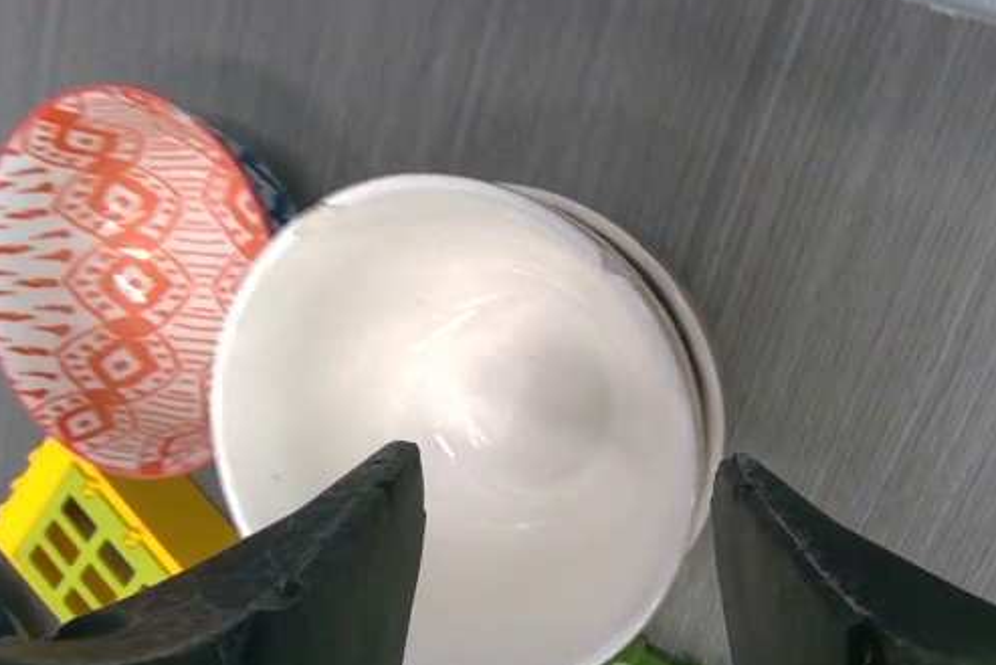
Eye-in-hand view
How far laterally do the gripper fingers have to travel to be aligned with the red-patterned bowl at [120, 229] (millimeters)? Roughly is fine. 155 millimetres to the left
If the gripper moves 300 millimetres in the direction it points, is it still short of the red-patterned bowl at [120, 229], or not? Yes or no? no
